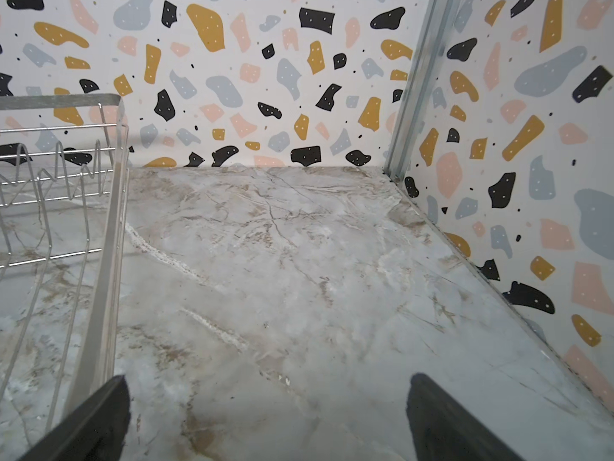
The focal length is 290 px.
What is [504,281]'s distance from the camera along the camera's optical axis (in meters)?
0.381

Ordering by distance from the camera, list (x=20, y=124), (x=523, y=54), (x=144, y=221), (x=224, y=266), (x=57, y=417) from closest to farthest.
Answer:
(x=57, y=417)
(x=224, y=266)
(x=144, y=221)
(x=523, y=54)
(x=20, y=124)

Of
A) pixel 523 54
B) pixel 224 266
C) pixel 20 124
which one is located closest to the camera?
pixel 224 266

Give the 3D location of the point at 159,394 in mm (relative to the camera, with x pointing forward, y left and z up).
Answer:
(179, 99, -102)

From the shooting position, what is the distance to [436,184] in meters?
0.487

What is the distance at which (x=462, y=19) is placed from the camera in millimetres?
432

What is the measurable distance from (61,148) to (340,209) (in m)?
0.451

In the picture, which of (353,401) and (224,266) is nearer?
(353,401)

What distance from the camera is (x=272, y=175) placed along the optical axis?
458 mm

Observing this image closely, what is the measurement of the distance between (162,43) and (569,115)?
0.497 meters

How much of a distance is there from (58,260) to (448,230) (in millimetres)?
507

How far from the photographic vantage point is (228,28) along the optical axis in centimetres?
40.1

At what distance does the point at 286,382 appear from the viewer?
0.202 metres

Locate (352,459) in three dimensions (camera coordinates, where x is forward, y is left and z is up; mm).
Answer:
(175, -25, -127)

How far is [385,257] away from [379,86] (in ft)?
1.004

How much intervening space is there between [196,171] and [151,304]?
26.0cm

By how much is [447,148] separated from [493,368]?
31.9 centimetres

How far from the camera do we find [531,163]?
35.2 centimetres

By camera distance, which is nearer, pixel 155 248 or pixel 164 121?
pixel 155 248

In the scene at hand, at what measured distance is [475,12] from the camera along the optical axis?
412 mm

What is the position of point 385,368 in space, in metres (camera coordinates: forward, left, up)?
(0.226, -0.057, -0.097)

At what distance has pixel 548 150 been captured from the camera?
0.336m

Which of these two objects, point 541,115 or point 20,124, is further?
point 20,124
